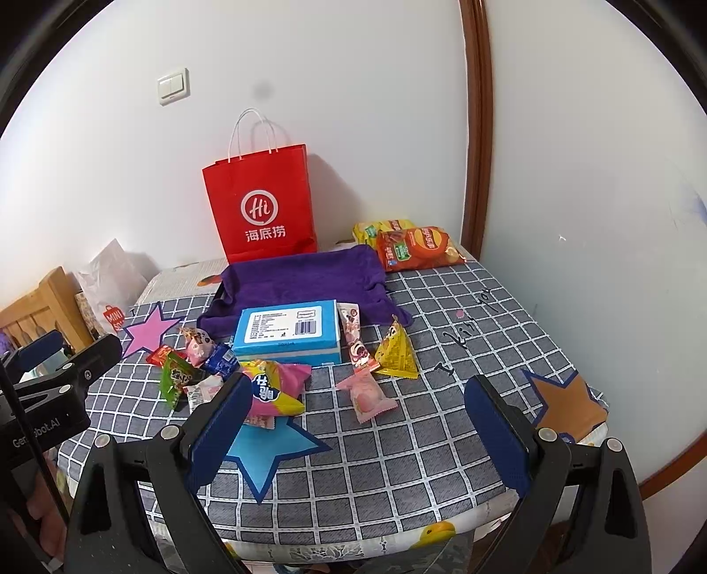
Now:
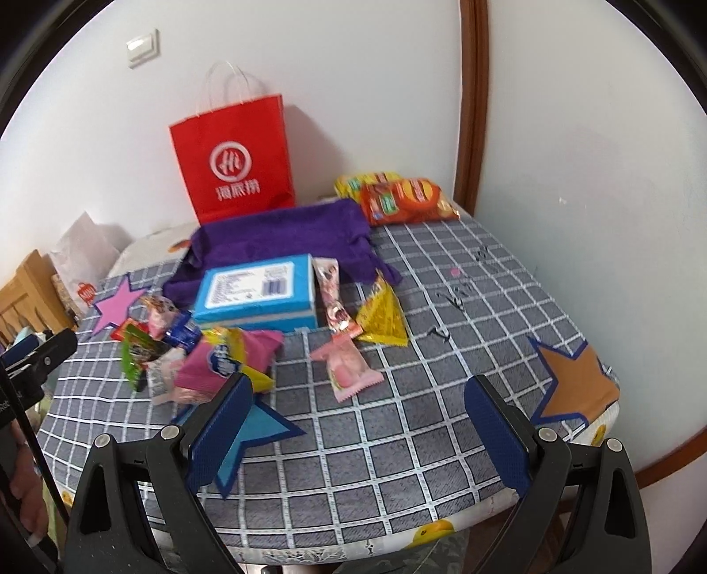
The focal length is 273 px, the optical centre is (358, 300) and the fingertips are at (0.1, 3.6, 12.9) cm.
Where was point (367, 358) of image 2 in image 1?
[384, 389]
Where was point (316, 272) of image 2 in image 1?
[340, 315]
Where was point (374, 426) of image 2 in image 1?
[388, 444]
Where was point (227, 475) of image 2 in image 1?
[262, 483]
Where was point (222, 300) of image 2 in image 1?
[259, 337]
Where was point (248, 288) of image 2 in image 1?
[282, 328]
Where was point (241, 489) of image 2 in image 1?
[275, 495]
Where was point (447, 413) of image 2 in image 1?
[450, 433]
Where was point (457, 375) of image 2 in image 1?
[459, 402]
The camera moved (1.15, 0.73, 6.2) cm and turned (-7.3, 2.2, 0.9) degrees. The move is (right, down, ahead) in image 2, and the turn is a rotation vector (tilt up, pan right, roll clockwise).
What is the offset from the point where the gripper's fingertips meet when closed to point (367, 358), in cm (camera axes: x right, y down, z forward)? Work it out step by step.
Same point in image 1: (384, 389)
Lens distortion: small
With the camera's turn undone = (384, 389) rotated by (7.3, -2.2, -0.9) degrees = (374, 351)
Disparity in x = 374 - 367 = 7 px, too small to triangulate
Depth by eye ≈ 30.8 cm
Right of the camera = (x - centre x) × depth / focal length = (367 - 358) × 30.8 / 273 = 1.0 cm
Down from the camera = (y - centre y) × depth / focal length = (358 - 300) × 30.8 / 273 = 6.5 cm
Offset = (right, down, depth) - fingertips = (1.0, 6.5, 30.8) - (0.1, 3.6, 12.9) = (0.9, 2.9, 17.9) cm
Between the fingers? no
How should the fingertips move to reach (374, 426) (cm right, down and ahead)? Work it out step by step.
Same point in image 1: (388, 444)
Lens distortion: too large to triangulate
Depth by eye ≈ 24.7 cm
Right of the camera ≈ 1.5 cm
Down from the camera ≈ 12.4 cm
Offset = (right, down, depth) - fingertips = (1.5, 12.4, 24.7) - (0.1, 3.6, 12.9) = (1.4, 8.8, 11.8) cm
Between the fingers? no
